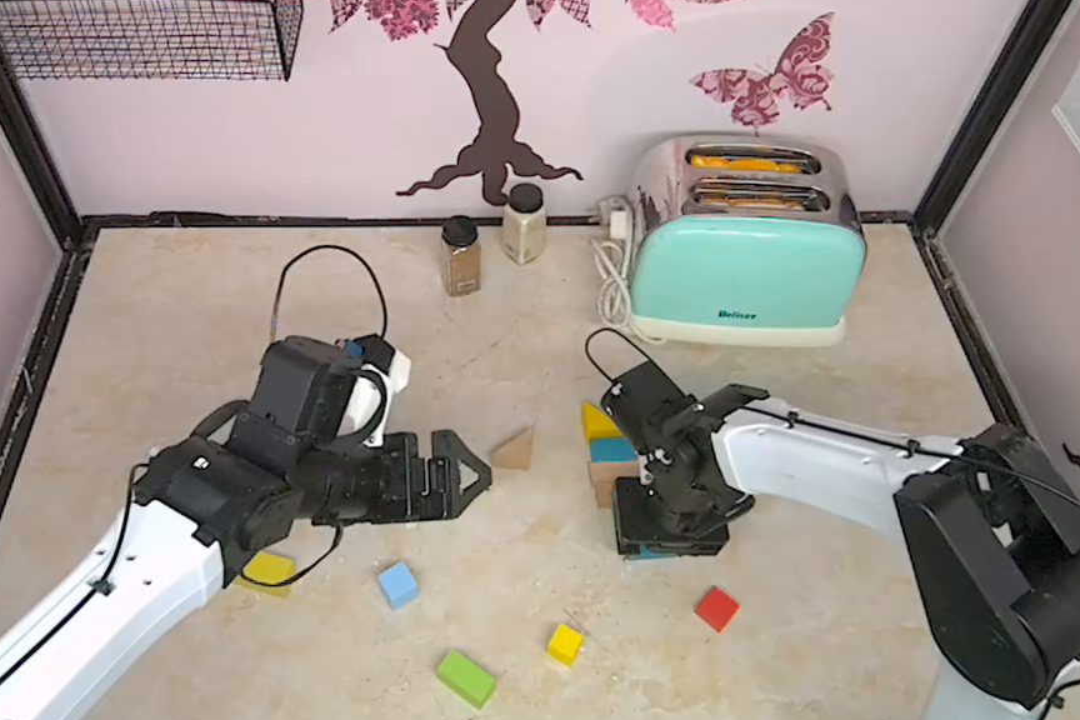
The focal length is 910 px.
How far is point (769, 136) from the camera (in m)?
1.181
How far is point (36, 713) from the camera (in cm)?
43.8
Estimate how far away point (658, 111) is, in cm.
116.8
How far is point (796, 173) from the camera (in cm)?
103.9
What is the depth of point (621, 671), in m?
0.860
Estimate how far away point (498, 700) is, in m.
0.845
